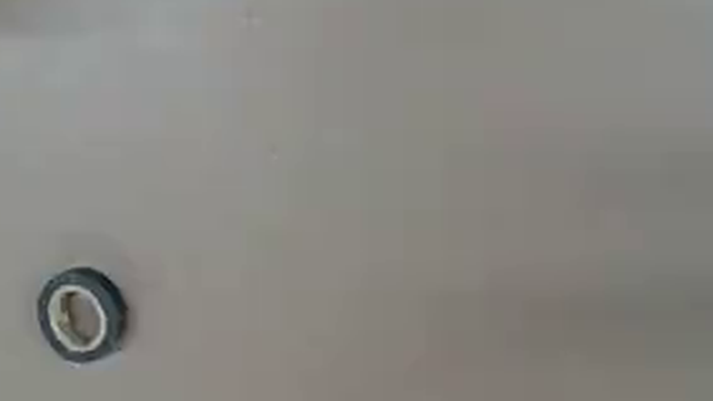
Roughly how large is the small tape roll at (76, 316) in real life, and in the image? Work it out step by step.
Physical size ~ 5.7 cm
Edges: (81, 268), (81, 361)
Size in the image = 361 - 268 = 93 px
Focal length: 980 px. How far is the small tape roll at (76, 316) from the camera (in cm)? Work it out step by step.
Depth = focal length * physical size / size in the image = 980 * 5.7 / 93 = 60.1 cm
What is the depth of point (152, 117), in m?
0.580
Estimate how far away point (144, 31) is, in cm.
57.3
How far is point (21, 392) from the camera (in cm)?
61.1
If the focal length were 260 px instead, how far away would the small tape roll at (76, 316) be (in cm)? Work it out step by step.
Depth = focal length * physical size / size in the image = 260 * 5.7 / 93 = 15.9 cm
